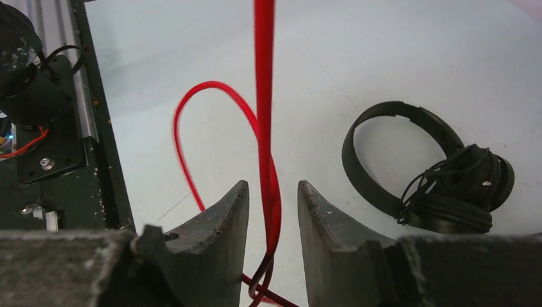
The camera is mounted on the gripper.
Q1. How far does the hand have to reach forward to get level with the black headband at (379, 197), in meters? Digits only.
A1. 0.060

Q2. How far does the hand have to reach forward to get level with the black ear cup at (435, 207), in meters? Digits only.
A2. 0.041

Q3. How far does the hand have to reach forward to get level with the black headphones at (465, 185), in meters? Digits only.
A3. 0.061

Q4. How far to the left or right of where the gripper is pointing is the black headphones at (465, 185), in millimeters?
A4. right: 185

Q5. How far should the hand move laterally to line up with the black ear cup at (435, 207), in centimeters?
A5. right: 15.2

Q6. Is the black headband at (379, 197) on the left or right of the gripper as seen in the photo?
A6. right

